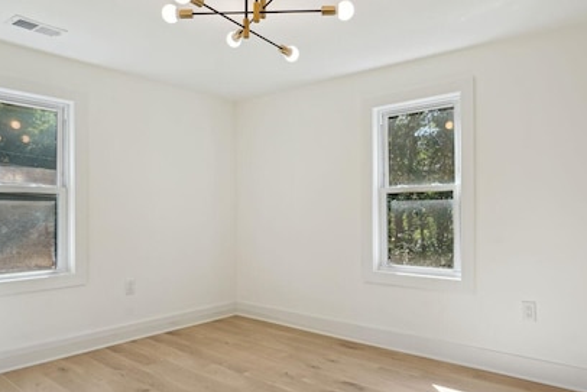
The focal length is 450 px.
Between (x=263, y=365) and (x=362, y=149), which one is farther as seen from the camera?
(x=362, y=149)

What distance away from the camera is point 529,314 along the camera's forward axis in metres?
3.21

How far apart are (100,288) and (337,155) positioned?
2487mm

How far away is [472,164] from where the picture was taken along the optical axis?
3507mm

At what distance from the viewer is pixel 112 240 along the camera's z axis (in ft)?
13.2

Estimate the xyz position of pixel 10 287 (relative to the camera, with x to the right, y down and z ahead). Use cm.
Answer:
(-216, 70, 337)

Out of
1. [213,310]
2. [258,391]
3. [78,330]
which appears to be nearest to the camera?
[258,391]

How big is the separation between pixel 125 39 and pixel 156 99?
3.67 feet

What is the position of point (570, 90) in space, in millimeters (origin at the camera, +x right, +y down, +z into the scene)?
(1881, -715, 3077)

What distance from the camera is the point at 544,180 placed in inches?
125

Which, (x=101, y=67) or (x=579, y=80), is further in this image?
(x=101, y=67)

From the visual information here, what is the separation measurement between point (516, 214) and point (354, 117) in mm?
1645

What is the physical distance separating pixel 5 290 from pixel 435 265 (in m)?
3.42

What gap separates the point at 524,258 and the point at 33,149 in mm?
3902

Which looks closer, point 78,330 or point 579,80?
point 579,80

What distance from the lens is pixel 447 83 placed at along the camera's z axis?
364cm

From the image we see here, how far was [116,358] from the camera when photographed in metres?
3.57

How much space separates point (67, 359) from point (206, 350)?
3.60 feet

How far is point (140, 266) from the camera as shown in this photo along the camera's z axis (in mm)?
4234

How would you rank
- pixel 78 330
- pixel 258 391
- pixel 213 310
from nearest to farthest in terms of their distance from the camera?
1. pixel 258 391
2. pixel 78 330
3. pixel 213 310

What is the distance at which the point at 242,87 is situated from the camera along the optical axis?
4.64 meters

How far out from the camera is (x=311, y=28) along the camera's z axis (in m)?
3.15

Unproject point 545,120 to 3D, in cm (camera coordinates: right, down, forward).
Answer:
(177, -53, 318)
